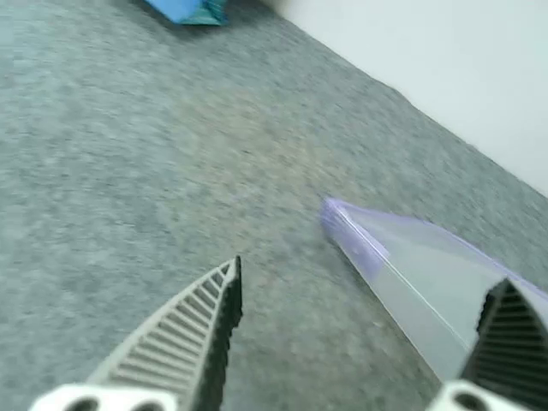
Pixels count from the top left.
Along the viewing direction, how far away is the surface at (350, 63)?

48.9 centimetres

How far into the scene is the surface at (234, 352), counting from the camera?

22.3 centimetres

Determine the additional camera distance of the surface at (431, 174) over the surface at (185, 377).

31.4 centimetres

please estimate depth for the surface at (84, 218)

24.3 centimetres

